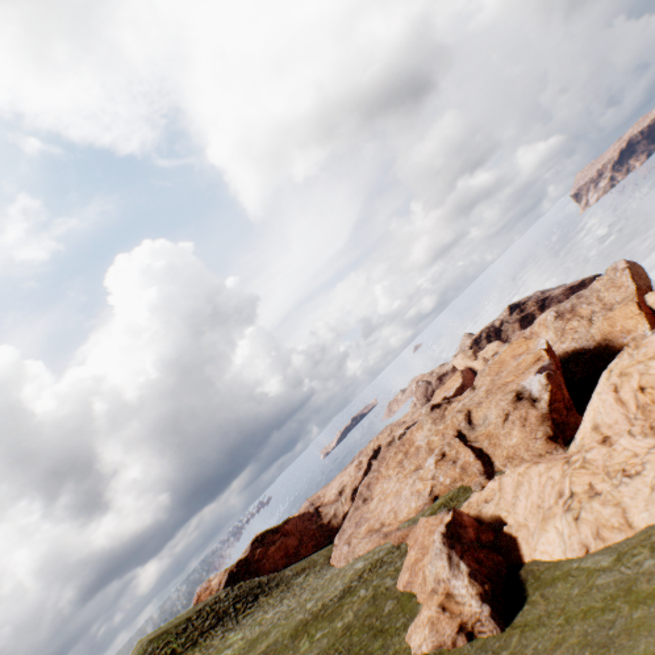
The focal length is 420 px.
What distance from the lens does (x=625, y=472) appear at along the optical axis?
62.6 feet

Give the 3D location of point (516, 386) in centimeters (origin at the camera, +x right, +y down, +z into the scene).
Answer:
(2041, 636, 4451)

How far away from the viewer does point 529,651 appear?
14.6 metres

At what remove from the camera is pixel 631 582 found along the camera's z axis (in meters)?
14.0

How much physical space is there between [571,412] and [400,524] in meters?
19.8

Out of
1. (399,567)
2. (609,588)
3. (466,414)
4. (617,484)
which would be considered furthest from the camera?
(466,414)

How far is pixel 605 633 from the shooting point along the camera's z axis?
12.6 metres

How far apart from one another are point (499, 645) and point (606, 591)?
479 cm

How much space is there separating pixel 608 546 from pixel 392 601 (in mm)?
13593

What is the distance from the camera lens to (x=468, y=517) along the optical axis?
28.5 meters

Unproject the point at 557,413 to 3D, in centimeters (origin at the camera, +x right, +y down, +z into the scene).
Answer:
(2161, 813, 3866)

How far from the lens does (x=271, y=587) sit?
4951 centimetres

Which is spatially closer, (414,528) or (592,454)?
(592,454)

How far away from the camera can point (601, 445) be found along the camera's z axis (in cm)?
2157

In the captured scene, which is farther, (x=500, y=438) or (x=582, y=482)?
(x=500, y=438)

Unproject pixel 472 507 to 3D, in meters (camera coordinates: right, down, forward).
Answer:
(11.17, 13.75, 31.83)

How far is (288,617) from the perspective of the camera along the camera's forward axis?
35758mm

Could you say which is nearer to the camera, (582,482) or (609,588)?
(609,588)

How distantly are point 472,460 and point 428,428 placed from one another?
84.3ft

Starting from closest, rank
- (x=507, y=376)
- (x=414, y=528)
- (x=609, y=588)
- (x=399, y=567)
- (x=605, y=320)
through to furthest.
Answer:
(x=609, y=588) → (x=399, y=567) → (x=414, y=528) → (x=507, y=376) → (x=605, y=320)

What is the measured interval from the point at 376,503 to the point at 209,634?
22.4 meters

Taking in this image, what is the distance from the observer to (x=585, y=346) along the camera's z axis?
6068cm

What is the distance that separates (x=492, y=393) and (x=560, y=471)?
31.2 meters
